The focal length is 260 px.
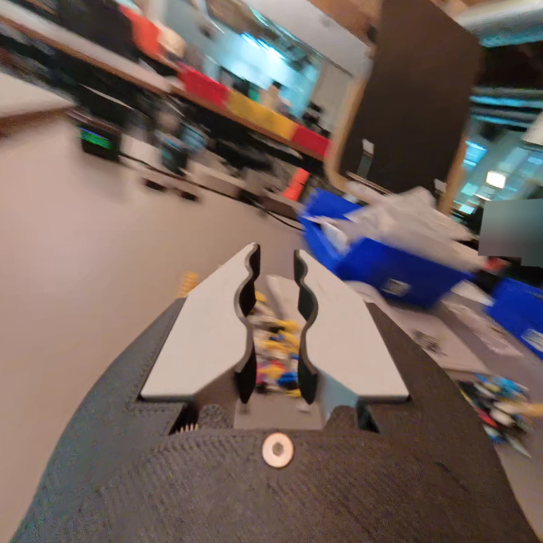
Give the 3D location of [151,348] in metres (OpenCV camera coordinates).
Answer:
(-0.035, 0.023, 0.077)

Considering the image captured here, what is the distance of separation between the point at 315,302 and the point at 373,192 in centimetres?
52.8

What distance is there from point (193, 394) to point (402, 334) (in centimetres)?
6.4

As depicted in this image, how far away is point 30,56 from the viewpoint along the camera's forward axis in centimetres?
142.4

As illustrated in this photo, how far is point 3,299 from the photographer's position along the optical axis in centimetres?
20.4

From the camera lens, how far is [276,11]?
478.2 centimetres

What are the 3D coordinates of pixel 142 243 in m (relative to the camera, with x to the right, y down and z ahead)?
(-0.160, -0.035, 0.327)

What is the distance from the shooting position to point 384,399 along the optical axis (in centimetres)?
6.2

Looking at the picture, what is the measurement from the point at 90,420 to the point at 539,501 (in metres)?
0.406

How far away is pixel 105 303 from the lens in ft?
0.774

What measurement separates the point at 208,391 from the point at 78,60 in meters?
2.043

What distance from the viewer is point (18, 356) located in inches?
6.99

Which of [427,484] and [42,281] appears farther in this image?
[42,281]

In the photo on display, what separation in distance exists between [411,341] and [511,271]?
2.824 meters

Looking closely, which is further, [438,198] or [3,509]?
[438,198]

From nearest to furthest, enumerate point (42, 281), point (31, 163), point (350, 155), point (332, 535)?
point (332, 535) → point (42, 281) → point (31, 163) → point (350, 155)

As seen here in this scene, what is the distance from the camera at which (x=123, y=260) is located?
0.290 metres

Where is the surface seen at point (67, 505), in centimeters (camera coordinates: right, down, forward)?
(-3.7, 4.2, 4.7)

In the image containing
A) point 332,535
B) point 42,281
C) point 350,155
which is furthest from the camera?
point 350,155

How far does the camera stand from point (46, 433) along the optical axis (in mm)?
151

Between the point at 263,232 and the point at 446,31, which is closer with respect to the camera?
the point at 263,232

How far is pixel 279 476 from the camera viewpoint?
46mm

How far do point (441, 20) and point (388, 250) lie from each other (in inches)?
23.55
